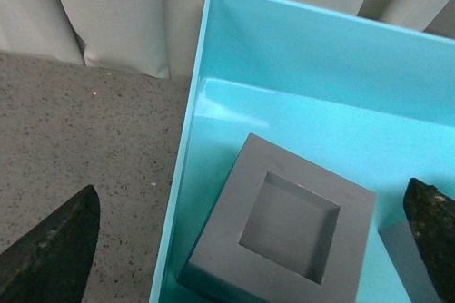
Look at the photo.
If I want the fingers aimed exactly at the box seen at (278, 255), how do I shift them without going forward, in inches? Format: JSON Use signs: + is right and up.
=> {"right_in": 1.0, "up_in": -3.7}
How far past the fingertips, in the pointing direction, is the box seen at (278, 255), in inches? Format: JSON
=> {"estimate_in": 2.4}
